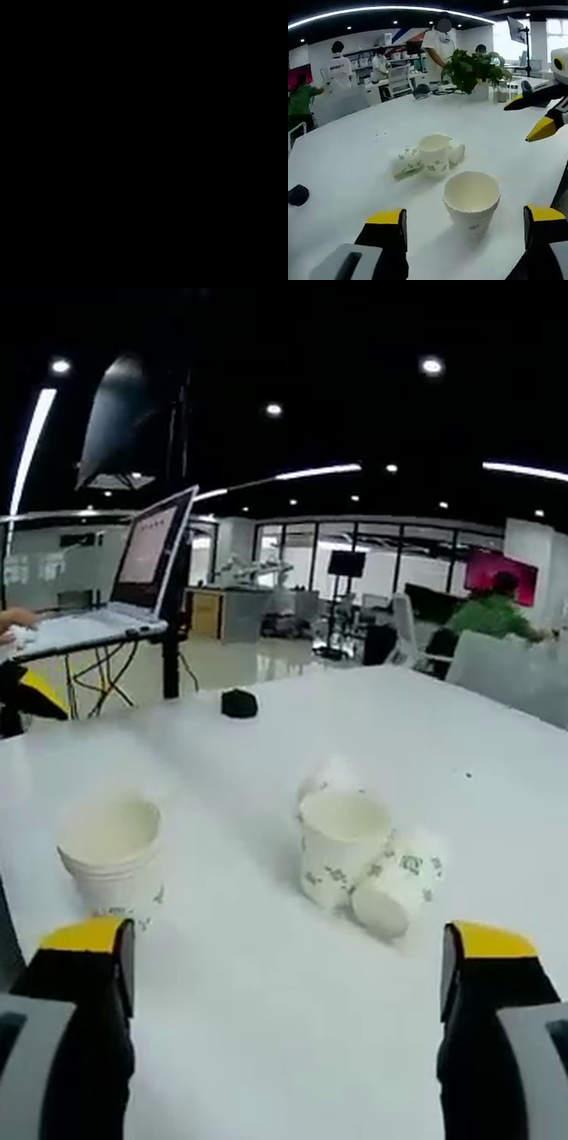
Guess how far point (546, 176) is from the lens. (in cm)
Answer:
29.2 cm
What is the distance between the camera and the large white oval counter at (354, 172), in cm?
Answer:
44.8 cm
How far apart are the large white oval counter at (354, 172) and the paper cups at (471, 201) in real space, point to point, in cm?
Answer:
37.2 cm
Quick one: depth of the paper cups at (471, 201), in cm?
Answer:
20.8 cm
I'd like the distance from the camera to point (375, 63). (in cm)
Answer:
363.1 cm
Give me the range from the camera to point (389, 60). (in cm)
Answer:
484.0 cm
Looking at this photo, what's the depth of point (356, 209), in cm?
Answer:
31.8 cm
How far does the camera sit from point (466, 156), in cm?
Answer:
42.9 cm
